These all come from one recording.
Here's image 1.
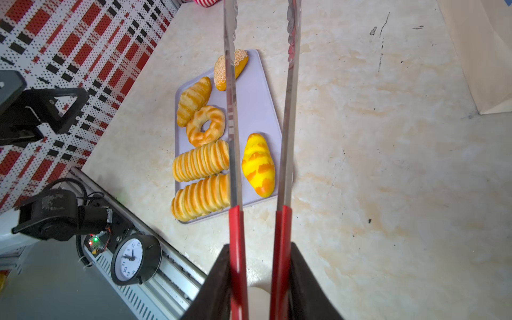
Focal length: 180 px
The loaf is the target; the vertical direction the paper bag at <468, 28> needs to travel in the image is down.
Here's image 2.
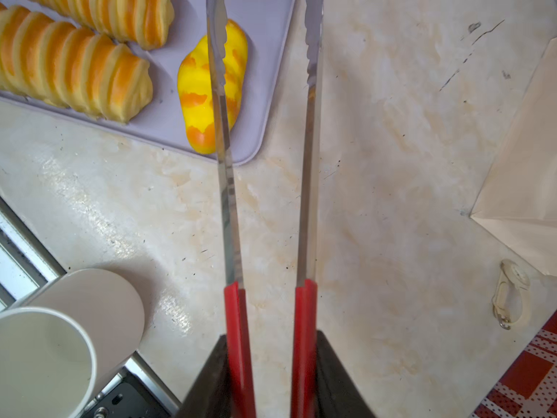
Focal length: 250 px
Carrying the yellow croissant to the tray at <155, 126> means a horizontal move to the right in the frame.
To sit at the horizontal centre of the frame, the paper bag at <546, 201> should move left.
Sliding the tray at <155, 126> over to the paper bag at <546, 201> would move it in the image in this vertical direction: down.
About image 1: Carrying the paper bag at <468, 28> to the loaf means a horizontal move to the left in the frame.
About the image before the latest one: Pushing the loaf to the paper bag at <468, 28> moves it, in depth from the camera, closer
